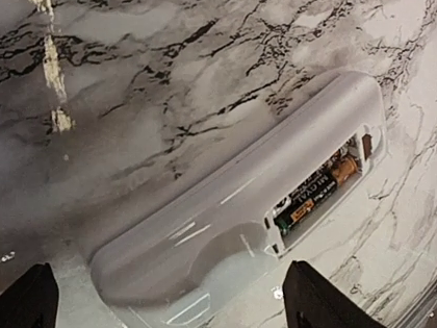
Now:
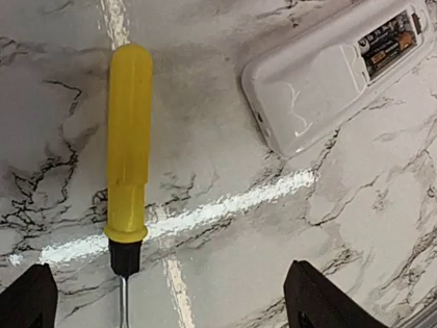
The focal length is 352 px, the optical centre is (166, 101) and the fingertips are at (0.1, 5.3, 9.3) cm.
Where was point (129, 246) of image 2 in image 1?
out of view
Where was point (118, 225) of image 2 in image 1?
out of view
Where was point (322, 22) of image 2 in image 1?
[222, 168]
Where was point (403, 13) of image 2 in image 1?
[350, 139]
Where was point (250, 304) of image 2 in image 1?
out of view
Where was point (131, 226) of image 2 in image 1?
out of view
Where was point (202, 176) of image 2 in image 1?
out of view
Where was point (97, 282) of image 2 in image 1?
out of view
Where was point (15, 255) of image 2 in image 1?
out of view
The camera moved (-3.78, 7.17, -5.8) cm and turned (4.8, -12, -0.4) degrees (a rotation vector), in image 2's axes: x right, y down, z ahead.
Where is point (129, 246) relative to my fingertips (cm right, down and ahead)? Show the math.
Same point in image 1: out of view, so can't triangulate
Depth by eye ≈ 14.1 cm
Right of the camera ≈ -1.6 cm
Down from the camera ≈ 6.2 cm
From the fingertips = (right, down, depth) - fingertips = (-1.6, 6.2, 14.1) - (0.1, 5.3, 9.3) = (-1.7, 0.9, 4.8) cm
Between the fingers? no
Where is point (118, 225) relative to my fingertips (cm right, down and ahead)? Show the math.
Same point in image 1: out of view, so can't triangulate
Depth by eye ≈ 14.0 cm
Right of the camera ≈ -2.0 cm
Down from the camera ≈ 5.2 cm
From the fingertips = (right, down, depth) - fingertips = (-2.0, 5.2, 14.0) - (0.1, 5.3, 9.3) = (-2.1, -0.1, 4.7) cm
Between the fingers? no
